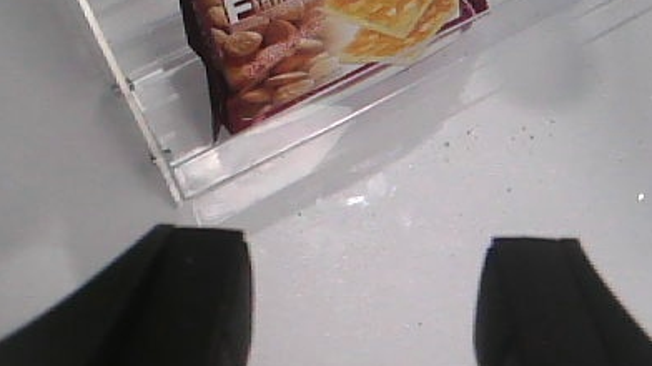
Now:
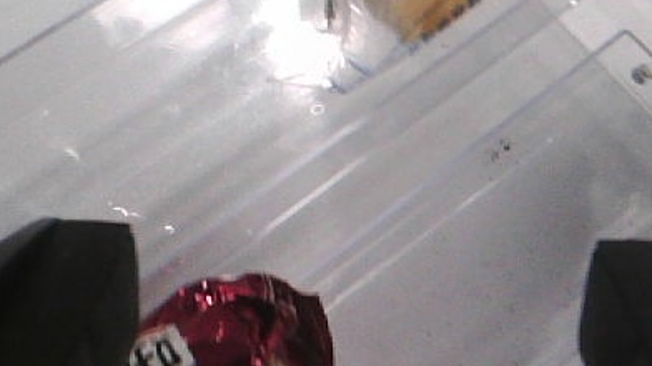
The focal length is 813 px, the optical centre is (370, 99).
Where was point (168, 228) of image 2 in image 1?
out of view
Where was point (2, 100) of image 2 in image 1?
out of view
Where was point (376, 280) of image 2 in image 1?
out of view
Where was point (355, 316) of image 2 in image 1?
out of view
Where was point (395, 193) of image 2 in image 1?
out of view
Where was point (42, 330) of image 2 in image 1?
on the gripper
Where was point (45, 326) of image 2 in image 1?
on the gripper
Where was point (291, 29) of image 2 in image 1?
out of view
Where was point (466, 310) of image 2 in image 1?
out of view
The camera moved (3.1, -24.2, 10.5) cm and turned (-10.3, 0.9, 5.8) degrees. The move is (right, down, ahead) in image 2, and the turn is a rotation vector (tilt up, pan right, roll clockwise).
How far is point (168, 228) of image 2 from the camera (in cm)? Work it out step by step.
Match in image 1: out of view, so can't triangulate
Depth by eye ≈ 34.1 cm
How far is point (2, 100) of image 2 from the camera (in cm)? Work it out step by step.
Match in image 1: out of view, so can't triangulate
Depth by eye ≈ 36.8 cm
